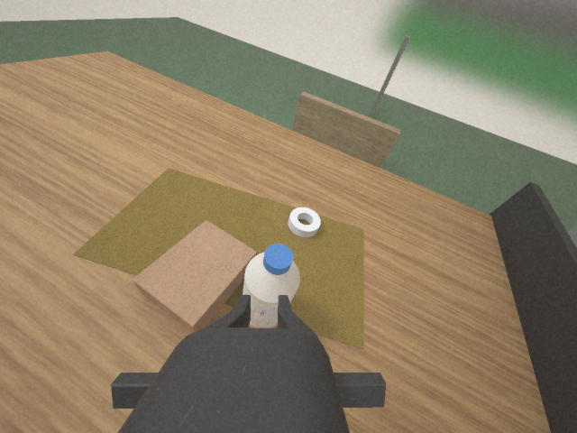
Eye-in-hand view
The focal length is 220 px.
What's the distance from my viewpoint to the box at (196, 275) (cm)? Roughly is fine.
Seen from the camera, the box at (196, 275) lies at a depth of 30 cm.
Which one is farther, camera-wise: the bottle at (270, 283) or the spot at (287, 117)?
Of the bottle at (270, 283) and the spot at (287, 117), the more remote from the camera is the spot at (287, 117).
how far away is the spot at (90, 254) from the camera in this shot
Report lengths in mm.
Seen from the camera, the spot at (90, 254) lies at a depth of 332 mm.
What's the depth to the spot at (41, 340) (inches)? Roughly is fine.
Looking through the camera, the spot at (41, 340) is about 10 in away.
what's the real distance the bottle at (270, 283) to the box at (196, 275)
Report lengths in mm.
Measured in 3D, the distance from the bottle at (270, 283) to the box at (196, 275) is 120 mm.
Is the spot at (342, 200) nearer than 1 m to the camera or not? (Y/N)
Y
